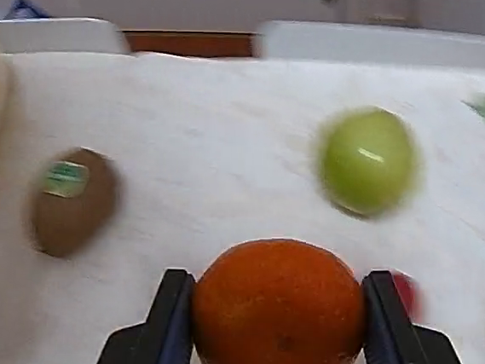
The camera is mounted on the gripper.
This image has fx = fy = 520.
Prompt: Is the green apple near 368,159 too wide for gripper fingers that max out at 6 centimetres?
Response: no

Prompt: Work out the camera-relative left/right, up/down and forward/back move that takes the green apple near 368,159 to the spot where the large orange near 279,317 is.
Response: left by 4 centimetres / down by 3 centimetres / back by 15 centimetres

